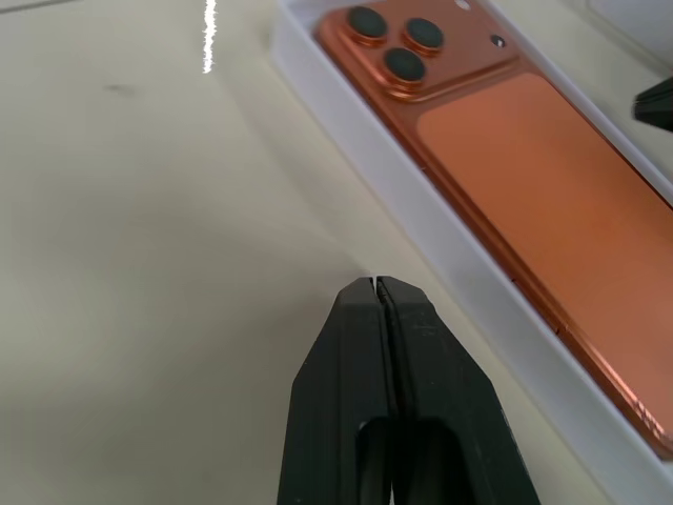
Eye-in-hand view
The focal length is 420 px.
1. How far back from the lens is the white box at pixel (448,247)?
~11.4 cm
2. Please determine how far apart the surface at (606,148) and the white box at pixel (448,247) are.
~7.0 cm
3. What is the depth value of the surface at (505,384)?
~11.0 cm
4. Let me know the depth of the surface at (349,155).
~13.0 cm
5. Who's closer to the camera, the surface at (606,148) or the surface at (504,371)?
the surface at (504,371)
